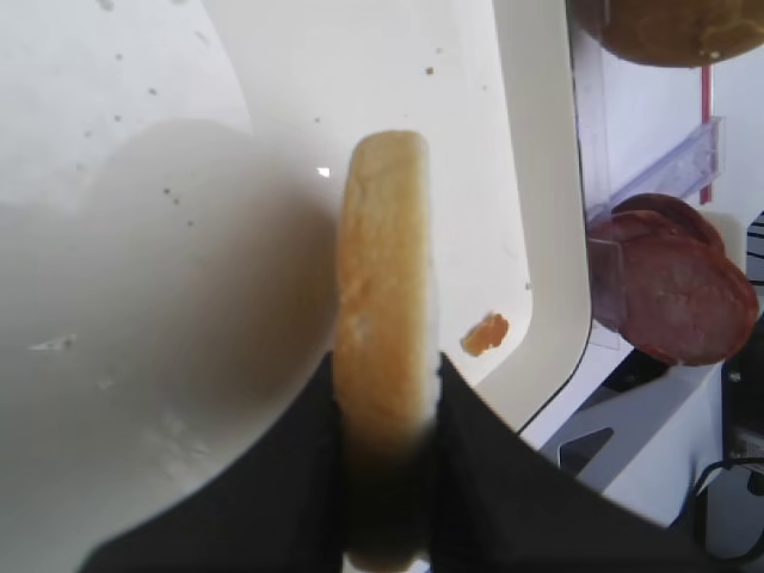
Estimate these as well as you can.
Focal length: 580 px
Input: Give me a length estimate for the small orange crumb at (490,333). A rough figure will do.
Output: around 0.02 m
